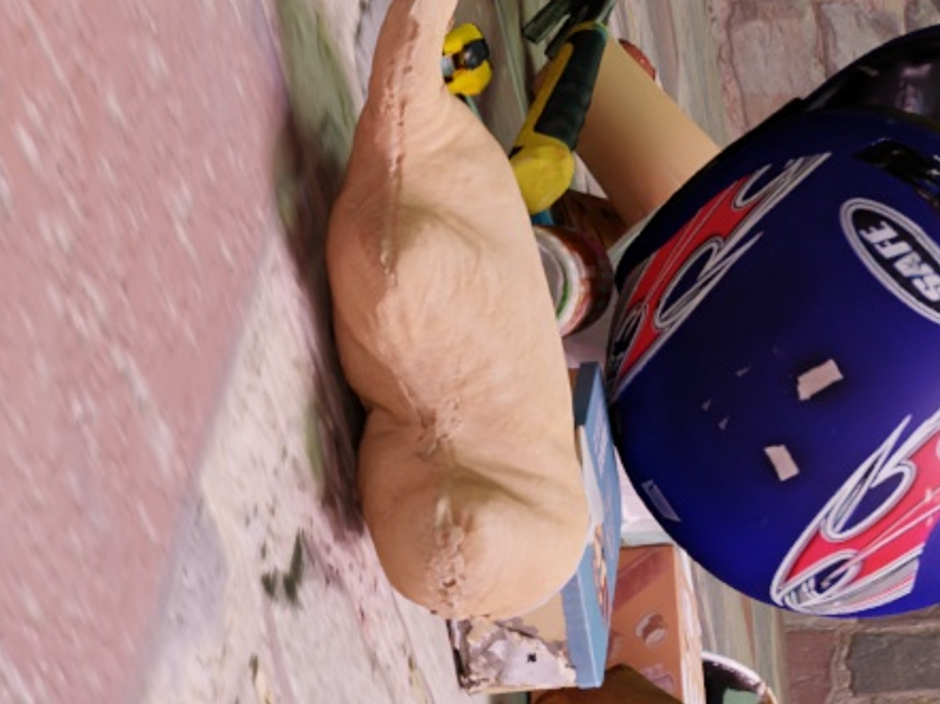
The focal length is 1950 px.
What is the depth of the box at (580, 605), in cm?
86.5
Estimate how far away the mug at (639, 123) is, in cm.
120.5
